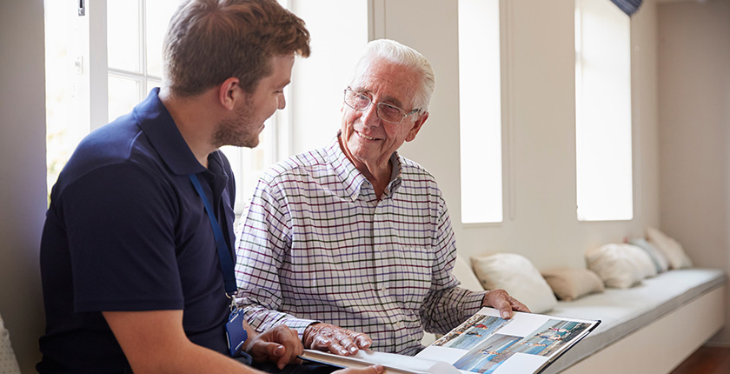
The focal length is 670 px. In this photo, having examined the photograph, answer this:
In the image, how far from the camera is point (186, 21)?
114cm

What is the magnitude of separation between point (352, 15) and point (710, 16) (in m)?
5.27

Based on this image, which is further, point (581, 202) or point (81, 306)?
point (581, 202)

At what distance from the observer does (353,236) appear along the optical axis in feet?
6.08

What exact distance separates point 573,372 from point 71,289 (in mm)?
2545

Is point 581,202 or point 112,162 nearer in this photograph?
point 112,162

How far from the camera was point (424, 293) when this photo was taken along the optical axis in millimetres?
1965

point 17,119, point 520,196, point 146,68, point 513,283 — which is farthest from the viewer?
point 520,196

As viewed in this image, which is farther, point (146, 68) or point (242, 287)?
point (146, 68)

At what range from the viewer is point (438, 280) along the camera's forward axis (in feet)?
6.70

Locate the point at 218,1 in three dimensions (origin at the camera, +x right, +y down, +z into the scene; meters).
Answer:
(-0.25, -0.32, 1.16)

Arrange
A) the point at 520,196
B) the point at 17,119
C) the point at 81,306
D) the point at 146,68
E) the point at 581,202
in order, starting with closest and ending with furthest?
the point at 81,306
the point at 17,119
the point at 146,68
the point at 520,196
the point at 581,202

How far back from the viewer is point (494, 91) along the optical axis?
13.7 feet

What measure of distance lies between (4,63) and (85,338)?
0.60 m

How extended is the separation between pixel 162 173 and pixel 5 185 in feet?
1.48

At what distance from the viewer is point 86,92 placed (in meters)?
1.92

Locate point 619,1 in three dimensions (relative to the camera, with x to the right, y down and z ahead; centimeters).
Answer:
(222, -162, 586)

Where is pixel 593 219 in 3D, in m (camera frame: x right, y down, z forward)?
(2.03, 0.29, 5.94)

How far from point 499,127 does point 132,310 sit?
11.1 ft

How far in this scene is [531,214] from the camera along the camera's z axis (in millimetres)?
4430

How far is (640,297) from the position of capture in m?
4.57

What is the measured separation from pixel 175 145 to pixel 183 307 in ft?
0.93

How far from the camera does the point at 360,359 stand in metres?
1.32
